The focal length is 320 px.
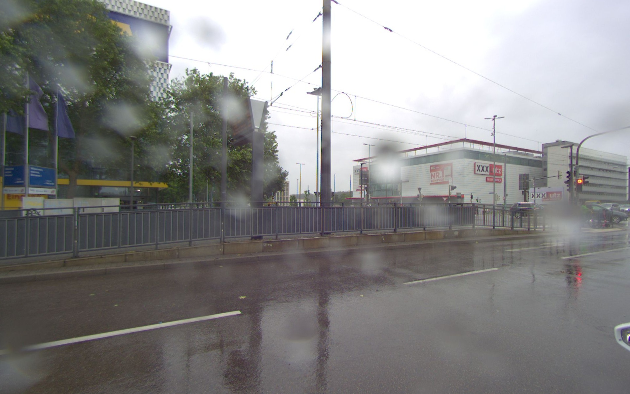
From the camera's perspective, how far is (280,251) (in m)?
8.16

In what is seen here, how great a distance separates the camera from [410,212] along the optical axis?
36.6 feet

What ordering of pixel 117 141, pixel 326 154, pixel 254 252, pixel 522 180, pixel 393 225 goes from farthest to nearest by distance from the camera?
pixel 522 180, pixel 117 141, pixel 393 225, pixel 326 154, pixel 254 252

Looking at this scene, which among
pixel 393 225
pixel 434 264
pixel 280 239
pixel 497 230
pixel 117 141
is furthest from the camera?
pixel 117 141

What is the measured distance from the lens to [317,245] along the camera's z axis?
8.98 metres

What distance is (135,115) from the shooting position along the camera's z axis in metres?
28.8

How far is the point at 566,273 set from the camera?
20275mm

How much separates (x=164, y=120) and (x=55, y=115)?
1053 cm

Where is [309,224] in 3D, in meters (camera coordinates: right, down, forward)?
(-0.22, 0.68, 9.11)

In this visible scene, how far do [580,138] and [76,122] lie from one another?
44.0m

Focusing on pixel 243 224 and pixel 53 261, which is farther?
pixel 243 224

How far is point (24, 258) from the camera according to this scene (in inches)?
236

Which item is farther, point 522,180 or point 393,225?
point 522,180

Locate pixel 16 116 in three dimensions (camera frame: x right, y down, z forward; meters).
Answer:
(-24.73, -6.53, 26.55)

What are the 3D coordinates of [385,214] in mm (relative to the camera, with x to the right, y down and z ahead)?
(2231, 471, 10551)

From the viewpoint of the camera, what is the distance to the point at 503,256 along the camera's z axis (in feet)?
47.3

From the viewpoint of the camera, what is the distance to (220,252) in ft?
25.0

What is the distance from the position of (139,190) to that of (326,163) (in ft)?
164

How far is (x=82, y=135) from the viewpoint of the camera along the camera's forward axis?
115ft

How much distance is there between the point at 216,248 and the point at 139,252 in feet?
5.16

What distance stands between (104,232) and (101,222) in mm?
201

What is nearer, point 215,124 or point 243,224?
point 243,224

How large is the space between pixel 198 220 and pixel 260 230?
1.54 metres
